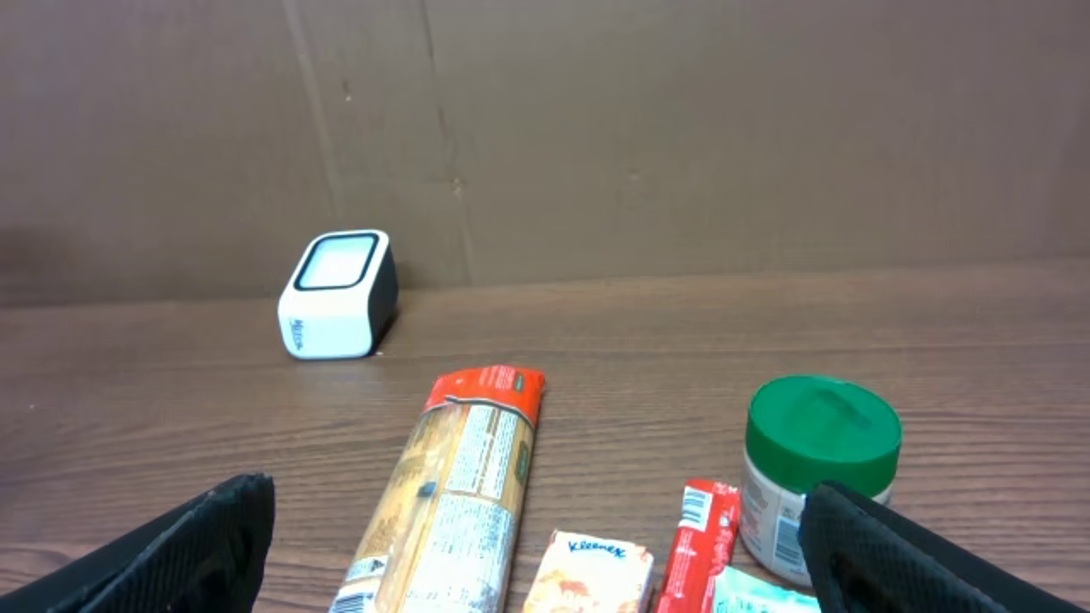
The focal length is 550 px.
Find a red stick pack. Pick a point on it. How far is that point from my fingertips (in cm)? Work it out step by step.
Where the fingertips would meet: at (539, 507), depth ≈ 9.5 cm
Red stick pack: at (702, 552), depth ≈ 28.3 cm
Forward = object depth - fingertip depth = 28.3 - 9.5 = 18.8 cm
Right of the fingertips ≈ 8.4 cm
Down from the fingertips ≈ 9.3 cm
Total distance = sqrt(forward^2 + right^2 + down^2) = sqrt(18.8^2 + 8.4^2 + 9.3^2) = 22.6 cm
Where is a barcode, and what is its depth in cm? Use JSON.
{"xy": [699, 499], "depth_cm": 31.3}
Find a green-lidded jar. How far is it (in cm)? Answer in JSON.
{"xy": [823, 428], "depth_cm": 25.1}
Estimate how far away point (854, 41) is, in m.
0.51
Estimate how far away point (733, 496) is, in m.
0.32
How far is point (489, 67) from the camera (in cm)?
55.1
